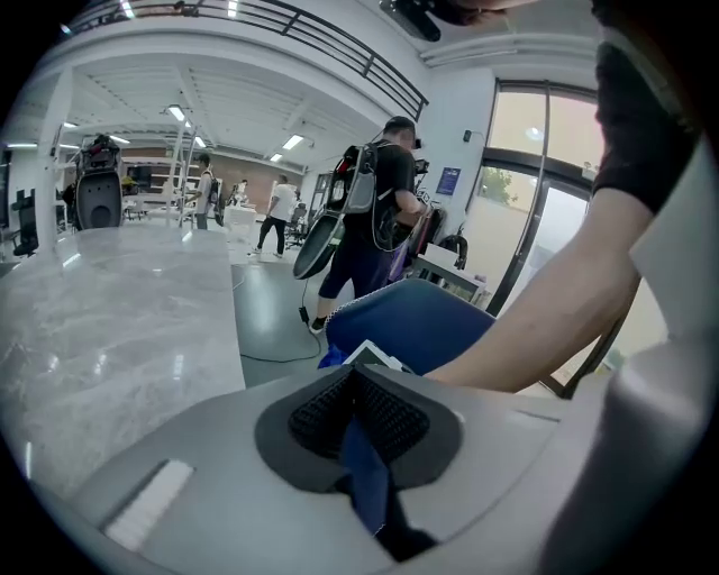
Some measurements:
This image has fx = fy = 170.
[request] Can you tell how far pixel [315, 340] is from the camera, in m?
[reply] 1.274 m.
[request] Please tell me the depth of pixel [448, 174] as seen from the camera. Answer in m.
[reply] Approximately 2.139 m.
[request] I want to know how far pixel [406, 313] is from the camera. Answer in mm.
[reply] About 369 mm.
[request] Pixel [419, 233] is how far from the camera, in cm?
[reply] Around 212.9 cm.
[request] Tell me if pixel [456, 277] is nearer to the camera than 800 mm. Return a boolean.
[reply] False
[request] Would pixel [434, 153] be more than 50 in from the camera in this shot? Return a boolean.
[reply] True
